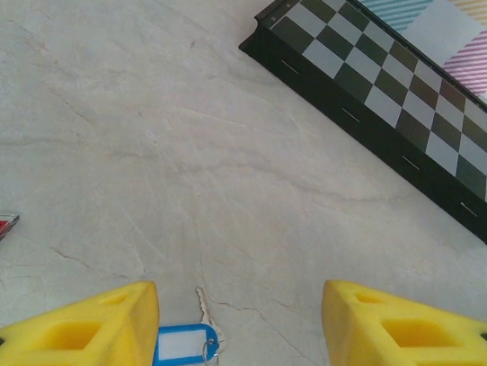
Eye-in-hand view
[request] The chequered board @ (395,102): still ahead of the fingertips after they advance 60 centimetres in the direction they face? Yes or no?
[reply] no
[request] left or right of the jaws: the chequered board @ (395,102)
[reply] right
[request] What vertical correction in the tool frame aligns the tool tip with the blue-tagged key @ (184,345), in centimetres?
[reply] 12 centimetres down
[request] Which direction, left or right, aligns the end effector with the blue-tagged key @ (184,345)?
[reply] left
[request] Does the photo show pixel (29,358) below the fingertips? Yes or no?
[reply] yes
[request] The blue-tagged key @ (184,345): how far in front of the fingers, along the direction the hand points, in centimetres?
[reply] approx. 8 centimetres
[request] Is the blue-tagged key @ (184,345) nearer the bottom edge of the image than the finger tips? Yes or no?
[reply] yes
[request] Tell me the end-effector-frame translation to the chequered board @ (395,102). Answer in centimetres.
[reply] 17 centimetres right / 3 centimetres down / 30 centimetres forward
